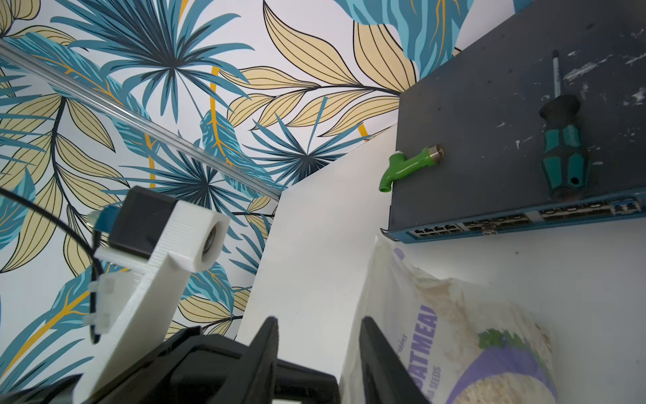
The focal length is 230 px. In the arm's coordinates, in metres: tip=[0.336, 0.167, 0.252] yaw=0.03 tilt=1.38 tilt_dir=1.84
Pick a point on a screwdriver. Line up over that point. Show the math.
Screwdriver: at (564, 163)
Going straight down, the gripper lands at: (435, 365)
Gap right in the image: about 0.124 m
Gap up in the image: about 0.123 m
Image right, in the arm's axes = (cos(yaw), sin(yaw)) = (cos(0.03), sin(0.03)) = (1.000, 0.030)
Image up, in the arm's axes = (-sin(yaw), cos(yaw)) = (-0.030, 1.000)
Move = gap right * image right + gap up * image up = 0.124 * (1.000, 0.030) + 0.123 * (-0.030, 1.000) = (0.120, 0.127) m
New position = tip + move = (0.336, 0.167) + (0.120, 0.127) = (0.456, 0.294) m
Length of the move = sqrt(0.120^2 + 0.127^2) = 0.175 m
Lined up already (within 0.02 m)? 0.175 >= 0.02, so no
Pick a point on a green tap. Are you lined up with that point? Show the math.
Green tap: at (402, 167)
Going straight down, the gripper lands at: (435, 365)
Gap right in the image: about -0.001 m
Gap up in the image: about 0.252 m
Image right, in the arm's axes = (cos(yaw), sin(yaw)) = (cos(0.03), sin(0.03)) = (1.000, 0.030)
Image up, in the arm's axes = (-sin(yaw), cos(yaw)) = (-0.030, 1.000)
Move = gap right * image right + gap up * image up = -0.001 * (1.000, 0.030) + 0.252 * (-0.030, 1.000) = (-0.009, 0.252) m
New position = tip + move = (0.336, 0.167) + (-0.009, 0.252) = (0.327, 0.419) m
Length of the move = sqrt((-0.009)^2 + 0.252^2) = 0.252 m
Lined up (within 0.02 m)? 0.252 >= 0.02, so no
